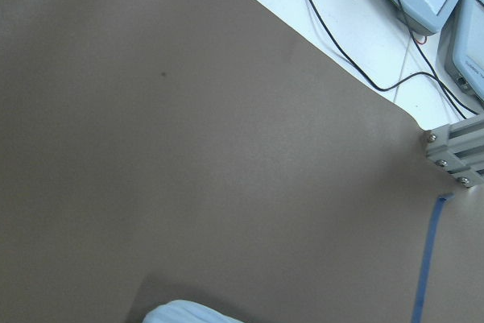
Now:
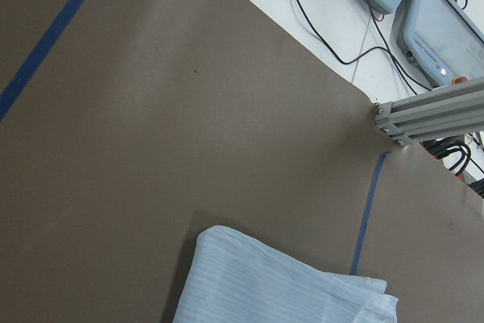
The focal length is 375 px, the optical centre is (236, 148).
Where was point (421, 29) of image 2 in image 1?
[474, 52]
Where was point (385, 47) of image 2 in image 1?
[431, 73]
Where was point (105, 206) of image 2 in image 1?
out of view
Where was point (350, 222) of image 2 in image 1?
[399, 297]
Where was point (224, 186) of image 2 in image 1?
[198, 237]
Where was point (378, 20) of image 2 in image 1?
[420, 43]
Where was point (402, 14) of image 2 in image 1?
[448, 37]
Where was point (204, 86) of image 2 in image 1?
[175, 94]
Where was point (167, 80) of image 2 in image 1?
[120, 84]
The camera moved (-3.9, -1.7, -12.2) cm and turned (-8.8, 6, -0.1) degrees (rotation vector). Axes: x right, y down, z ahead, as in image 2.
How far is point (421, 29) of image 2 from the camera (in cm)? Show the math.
In image 1: (474, 52)
Lens distortion: small
Without the rotation = (474, 52) rotated by (8.8, -6, 0.1) degrees = (433, -4)
Disparity in y = -4 - 29 = -33 px
Pixels from centre = -4 - 148 = -152 px
Depth = (focal length · move down - pixels from centre · move ahead) / disparity = (375 · (-1.7) - (-152) · (-12.2)) / (-33) = (-637.5 - 1854.4) / (-33) = -2491.9 / (-33) = 75.5 cm
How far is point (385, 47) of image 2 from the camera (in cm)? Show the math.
In image 1: (431, 73)
Lens distortion: small
Without the rotation = (431, 73) rotated by (8.8, -6, 0.1) degrees = (391, 16)
Disparity in y = 16 - 47 = -31 px
Pixels from centre = 16 - 148 = -132 px
Depth = (focal length · move down - pixels from centre · move ahead) / disparity = (375 · (-1.7) - (-132) · (-12.2)) / (-31) = (-637.5 - 1610.4) / (-31) = -2247.9 / (-31) = 72.5 cm
